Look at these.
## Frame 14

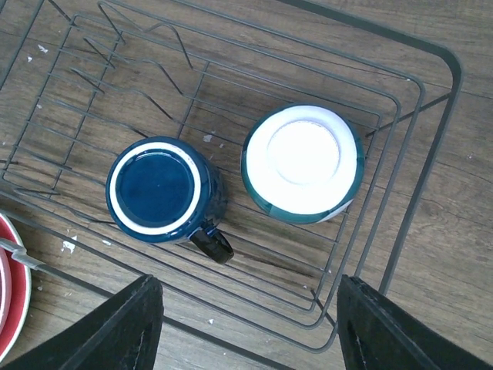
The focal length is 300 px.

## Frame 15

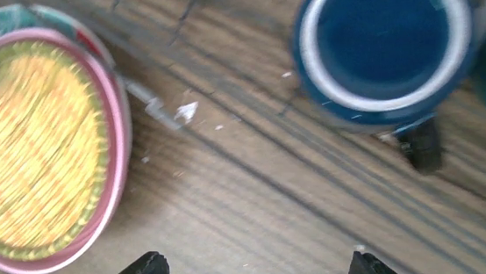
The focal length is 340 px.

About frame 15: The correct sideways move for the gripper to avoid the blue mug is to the left.
